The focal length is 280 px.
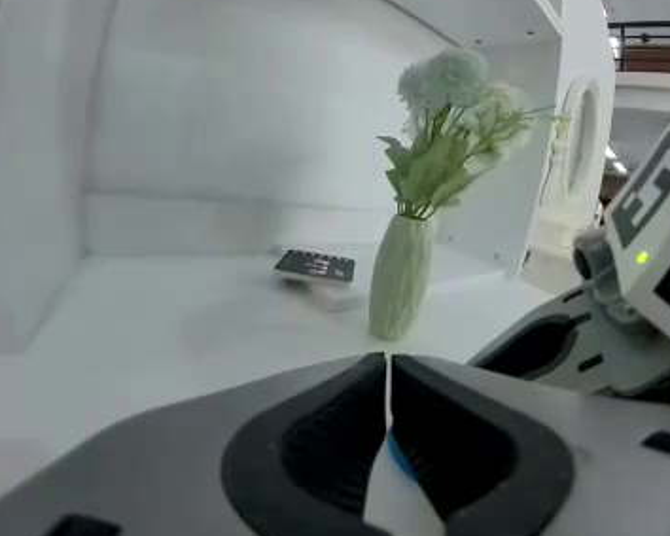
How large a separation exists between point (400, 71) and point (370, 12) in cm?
12.9

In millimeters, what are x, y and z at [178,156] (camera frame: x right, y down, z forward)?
(-226, -148, 369)

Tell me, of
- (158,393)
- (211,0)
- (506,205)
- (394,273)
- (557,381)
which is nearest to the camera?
(557,381)

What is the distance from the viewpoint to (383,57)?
0.438 meters

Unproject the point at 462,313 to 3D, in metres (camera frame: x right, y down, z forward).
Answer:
(0.165, 0.064, 0.354)

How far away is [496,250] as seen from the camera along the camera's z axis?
1.767 ft

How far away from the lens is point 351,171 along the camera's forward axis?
0.507 metres

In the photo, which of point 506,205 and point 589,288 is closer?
point 589,288

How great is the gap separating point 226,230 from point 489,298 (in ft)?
1.371

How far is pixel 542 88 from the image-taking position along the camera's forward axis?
38.5 cm

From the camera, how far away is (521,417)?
0.060 m

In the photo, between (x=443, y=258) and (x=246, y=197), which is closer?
(x=246, y=197)

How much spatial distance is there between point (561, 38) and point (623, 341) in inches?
23.80

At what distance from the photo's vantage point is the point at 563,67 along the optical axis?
1.150ft

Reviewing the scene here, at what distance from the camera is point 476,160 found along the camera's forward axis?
231 millimetres

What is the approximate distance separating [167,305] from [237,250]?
0.172m

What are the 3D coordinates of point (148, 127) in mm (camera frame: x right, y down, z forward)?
(-262, -177, 335)

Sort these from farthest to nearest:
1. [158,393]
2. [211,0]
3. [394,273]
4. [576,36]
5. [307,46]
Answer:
[576,36] > [307,46] > [211,0] > [394,273] > [158,393]

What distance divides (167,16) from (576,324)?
538 millimetres

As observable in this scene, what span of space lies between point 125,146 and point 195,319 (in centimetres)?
25.9

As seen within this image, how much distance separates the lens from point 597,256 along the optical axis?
9.8 cm

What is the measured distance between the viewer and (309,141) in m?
0.449
